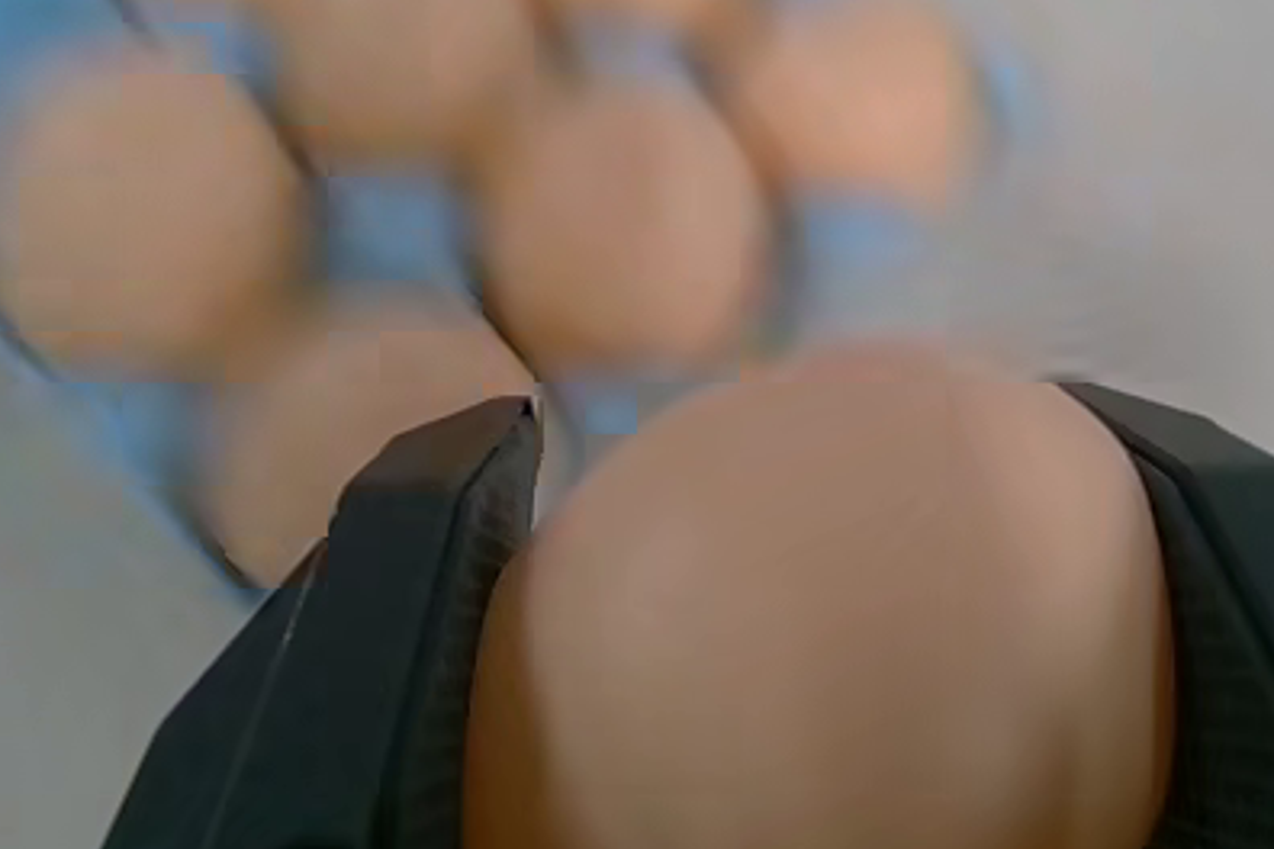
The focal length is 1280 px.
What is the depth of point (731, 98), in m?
0.20
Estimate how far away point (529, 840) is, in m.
0.07
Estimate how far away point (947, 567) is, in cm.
7.0
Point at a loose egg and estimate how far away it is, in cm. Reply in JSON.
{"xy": [821, 747], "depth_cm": 6.7}
